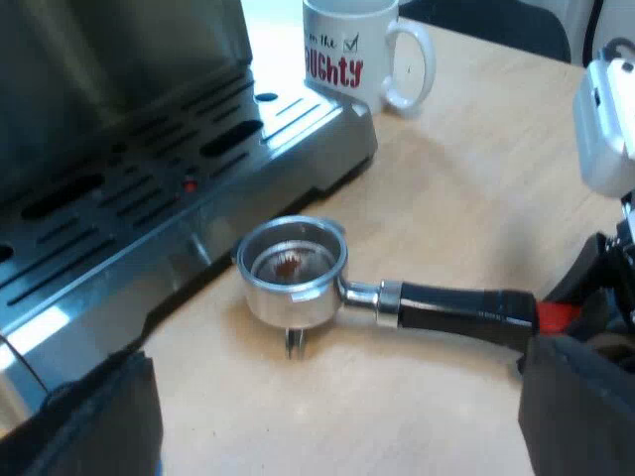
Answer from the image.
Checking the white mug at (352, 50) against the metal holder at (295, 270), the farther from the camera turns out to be the white mug.
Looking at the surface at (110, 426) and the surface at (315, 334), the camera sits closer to the surface at (110, 426).
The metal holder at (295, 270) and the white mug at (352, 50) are 24.2 cm apart.
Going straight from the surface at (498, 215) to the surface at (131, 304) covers 26.6 cm.
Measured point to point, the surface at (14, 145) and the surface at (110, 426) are 33.9 cm apart.
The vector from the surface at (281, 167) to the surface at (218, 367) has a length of 13.9 cm.
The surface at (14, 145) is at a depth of 37.9 cm.
